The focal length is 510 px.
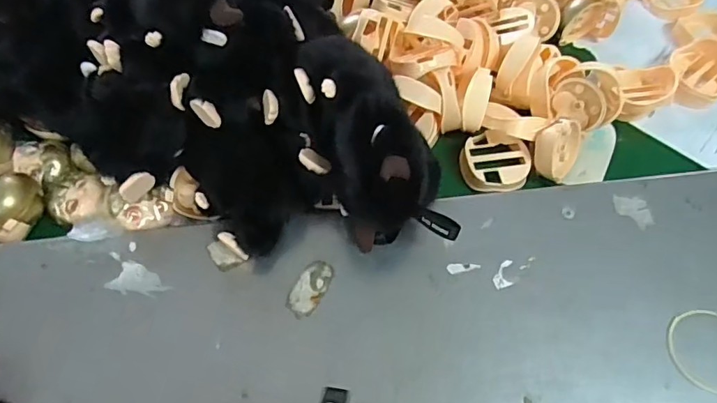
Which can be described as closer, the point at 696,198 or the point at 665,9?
the point at 696,198

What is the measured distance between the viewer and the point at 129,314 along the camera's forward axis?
35.2cm

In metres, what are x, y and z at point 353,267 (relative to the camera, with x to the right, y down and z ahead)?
(-0.004, 0.047, 0.368)

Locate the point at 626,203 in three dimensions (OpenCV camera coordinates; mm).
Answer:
(206, 1, 391)

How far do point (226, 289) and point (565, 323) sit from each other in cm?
23.6

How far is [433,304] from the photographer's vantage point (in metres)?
0.35

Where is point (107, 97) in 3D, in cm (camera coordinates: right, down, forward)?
(-18.5, -7.6, 37.8)

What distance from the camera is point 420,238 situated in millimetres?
379

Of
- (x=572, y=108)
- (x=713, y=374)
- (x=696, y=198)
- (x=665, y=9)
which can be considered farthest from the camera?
(x=665, y=9)

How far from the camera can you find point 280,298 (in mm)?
358

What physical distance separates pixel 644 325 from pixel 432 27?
0.28m

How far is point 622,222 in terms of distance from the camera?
1.255 ft

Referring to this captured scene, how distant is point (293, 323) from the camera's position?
0.35 m

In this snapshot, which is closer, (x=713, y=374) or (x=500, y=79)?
(x=713, y=374)

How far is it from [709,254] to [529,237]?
0.414 feet

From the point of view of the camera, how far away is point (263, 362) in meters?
0.34

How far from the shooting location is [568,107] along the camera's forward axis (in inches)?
17.18

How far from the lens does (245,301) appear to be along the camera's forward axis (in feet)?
1.17

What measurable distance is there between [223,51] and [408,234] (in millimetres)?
188

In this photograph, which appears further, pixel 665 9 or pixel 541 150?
pixel 665 9

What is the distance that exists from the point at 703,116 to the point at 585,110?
128 millimetres

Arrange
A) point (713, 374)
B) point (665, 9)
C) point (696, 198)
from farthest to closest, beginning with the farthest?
point (665, 9), point (696, 198), point (713, 374)
